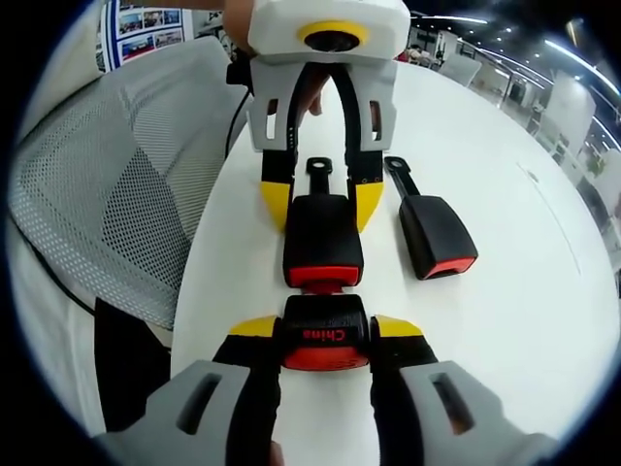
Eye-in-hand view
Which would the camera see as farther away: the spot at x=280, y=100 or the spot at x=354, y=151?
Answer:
spot at x=354, y=151
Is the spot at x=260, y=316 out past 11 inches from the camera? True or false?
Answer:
False.
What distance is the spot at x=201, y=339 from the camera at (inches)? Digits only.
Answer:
4.6
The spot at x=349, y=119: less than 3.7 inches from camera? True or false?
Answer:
False.
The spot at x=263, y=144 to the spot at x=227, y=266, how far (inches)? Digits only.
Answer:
3.8
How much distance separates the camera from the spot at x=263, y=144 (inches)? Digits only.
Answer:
4.7
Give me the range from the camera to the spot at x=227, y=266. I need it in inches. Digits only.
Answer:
6.0
